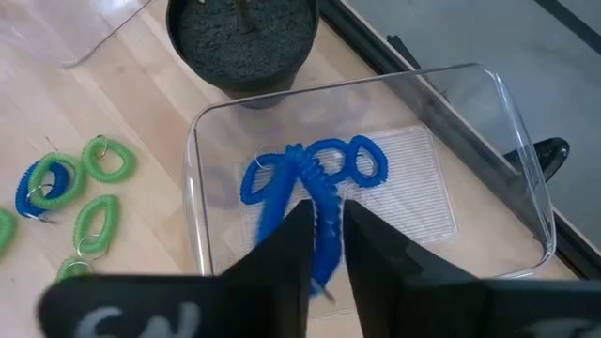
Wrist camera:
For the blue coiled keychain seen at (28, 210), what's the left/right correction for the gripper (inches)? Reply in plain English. Roughly 11.2 inches left.
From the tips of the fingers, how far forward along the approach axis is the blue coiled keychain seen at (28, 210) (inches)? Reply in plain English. That'd be 6.8 inches.
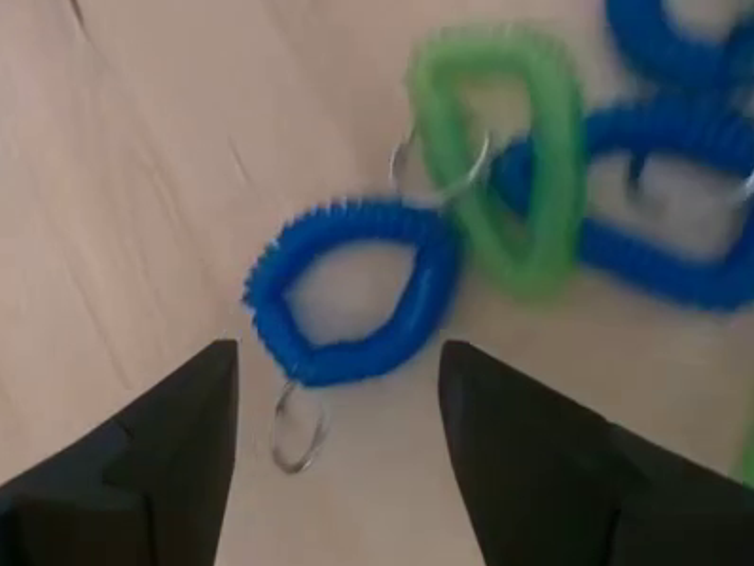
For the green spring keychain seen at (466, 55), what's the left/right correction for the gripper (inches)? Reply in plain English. Roughly 1.2 inches right.
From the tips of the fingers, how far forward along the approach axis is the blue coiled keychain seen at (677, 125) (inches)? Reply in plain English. That'd be 1.0 inches.
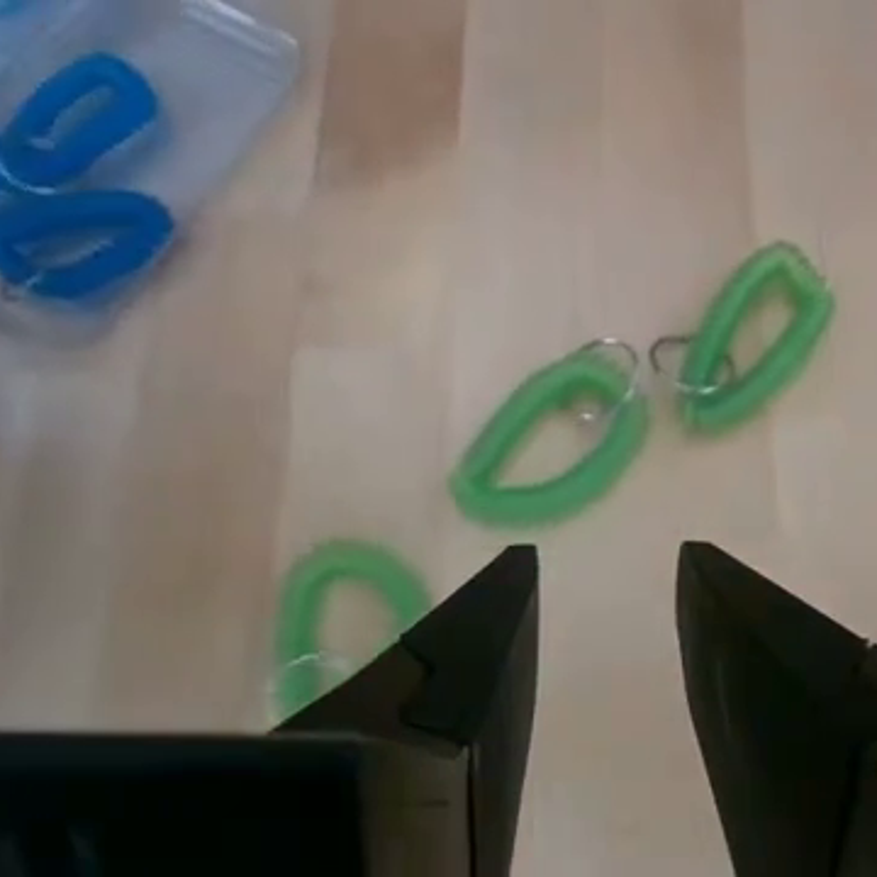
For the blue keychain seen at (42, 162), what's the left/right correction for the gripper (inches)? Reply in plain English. Roughly 7.0 inches left.
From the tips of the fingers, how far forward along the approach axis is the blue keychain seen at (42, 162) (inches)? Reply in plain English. That'd be 7.1 inches.
